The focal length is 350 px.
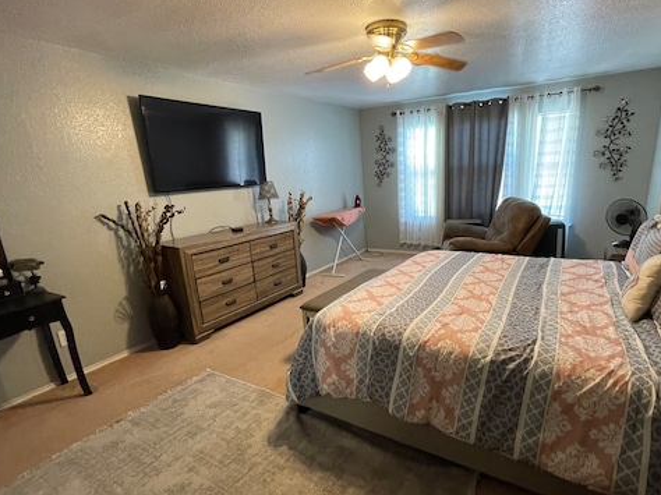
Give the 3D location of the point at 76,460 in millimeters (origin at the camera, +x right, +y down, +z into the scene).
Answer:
(-1251, 1078, 1866)

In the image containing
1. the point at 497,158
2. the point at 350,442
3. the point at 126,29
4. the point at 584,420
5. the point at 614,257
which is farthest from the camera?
the point at 497,158

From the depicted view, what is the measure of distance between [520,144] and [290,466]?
4202 millimetres

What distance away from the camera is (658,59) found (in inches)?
117

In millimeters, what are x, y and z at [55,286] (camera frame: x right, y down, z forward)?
(-1842, 287, 2655)

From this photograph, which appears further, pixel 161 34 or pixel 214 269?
pixel 214 269

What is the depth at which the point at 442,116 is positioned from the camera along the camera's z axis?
465 centimetres

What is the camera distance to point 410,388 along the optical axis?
1.45 m

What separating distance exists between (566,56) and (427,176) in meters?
2.21

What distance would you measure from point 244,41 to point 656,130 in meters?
4.01

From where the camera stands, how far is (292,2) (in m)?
1.94

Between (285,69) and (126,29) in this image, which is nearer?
(126,29)

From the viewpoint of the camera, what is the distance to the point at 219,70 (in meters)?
3.27

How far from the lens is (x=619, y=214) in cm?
318

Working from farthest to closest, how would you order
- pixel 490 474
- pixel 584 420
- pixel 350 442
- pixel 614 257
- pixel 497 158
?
pixel 497 158, pixel 614 257, pixel 350 442, pixel 490 474, pixel 584 420

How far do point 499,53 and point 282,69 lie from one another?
179 centimetres

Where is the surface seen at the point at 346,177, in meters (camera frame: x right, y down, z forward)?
(0.28, -0.99, 5.30)

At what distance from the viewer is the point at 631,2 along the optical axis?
1.88m

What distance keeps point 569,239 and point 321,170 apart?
128 inches

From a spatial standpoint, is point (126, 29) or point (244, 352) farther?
point (244, 352)

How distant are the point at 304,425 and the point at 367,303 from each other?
2.53 ft

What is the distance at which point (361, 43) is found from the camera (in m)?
2.57

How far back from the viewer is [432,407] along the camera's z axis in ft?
4.61
